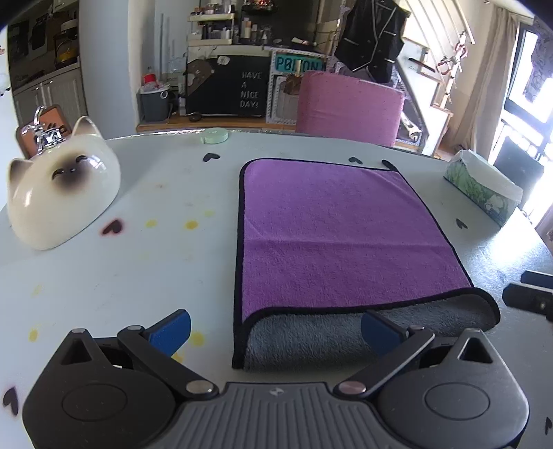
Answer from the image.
**Estimate the distance from the camera to the mint green round tape near column 214, row 135. Measure in cm. A rough figure will do. Just the number.**
42

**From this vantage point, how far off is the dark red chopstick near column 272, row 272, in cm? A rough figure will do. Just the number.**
can't see any dark red chopstick

